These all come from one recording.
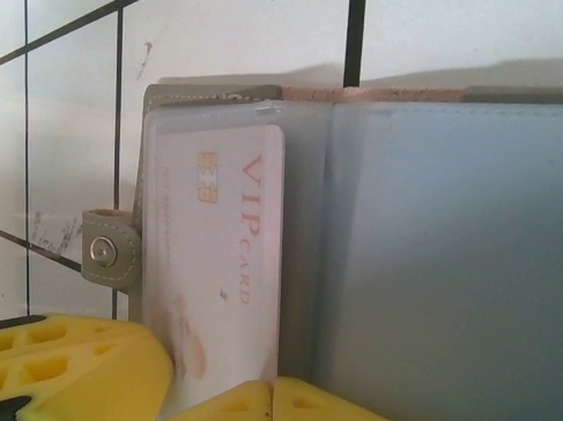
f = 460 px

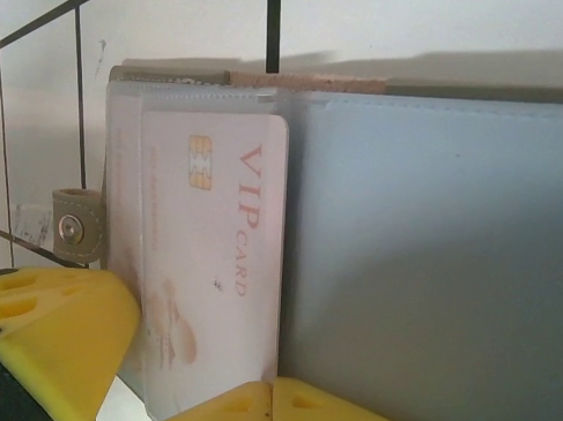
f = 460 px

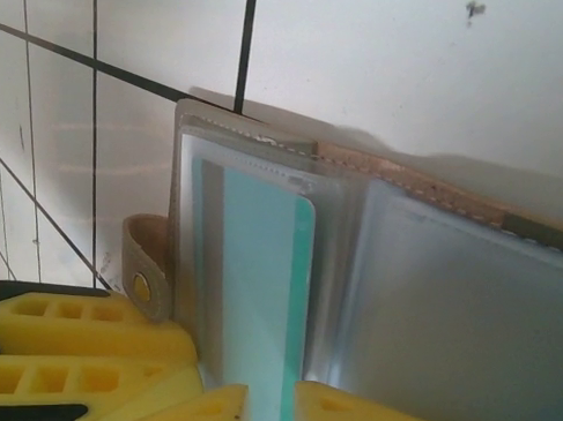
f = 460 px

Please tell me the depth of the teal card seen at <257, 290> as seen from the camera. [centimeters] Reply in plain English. I'd estimate 11.2 centimeters.
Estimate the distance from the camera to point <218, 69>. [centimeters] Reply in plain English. Depth: 12.8 centimeters.
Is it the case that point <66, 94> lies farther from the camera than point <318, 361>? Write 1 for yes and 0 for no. 1
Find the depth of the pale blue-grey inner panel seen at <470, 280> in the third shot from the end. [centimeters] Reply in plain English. 6.8 centimeters.
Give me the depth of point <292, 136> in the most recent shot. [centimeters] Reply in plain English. The depth is 10.8 centimeters.
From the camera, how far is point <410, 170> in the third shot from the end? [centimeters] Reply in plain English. Roughly 7.3 centimeters.
